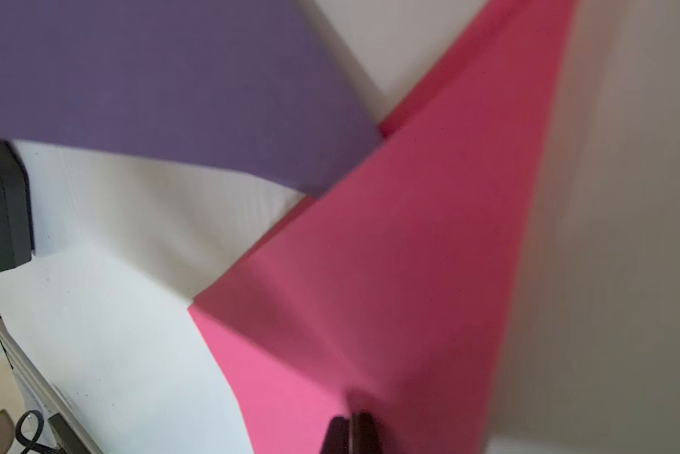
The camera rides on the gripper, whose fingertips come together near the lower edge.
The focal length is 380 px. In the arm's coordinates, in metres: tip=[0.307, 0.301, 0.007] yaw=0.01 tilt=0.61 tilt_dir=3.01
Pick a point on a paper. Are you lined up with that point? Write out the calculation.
Paper: pixel (355, 315)
Spot straight below the gripper: (353, 432)
Offset right in the image ≈ 0.001 m
Offset up in the image ≈ 0.036 m
Image right, in the arm's axes = (cos(yaw), sin(yaw)) = (cos(0.01), sin(0.01)) = (1.000, 0.010)
Image up, in the arm's axes = (-sin(yaw), cos(yaw)) = (-0.010, 1.000)
Move = offset right · image right + offset up · image up = 0.001 · (1.000, 0.010) + 0.036 · (-0.010, 1.000) = (0.001, 0.036) m
Target = tip + move = (0.307, 0.301) + (0.001, 0.036) = (0.308, 0.337) m
Length of the move = √(0.001² + 0.036²) = 0.036 m
Lined up (within 0.02 m)? 0.036 ≥ 0.02, so no
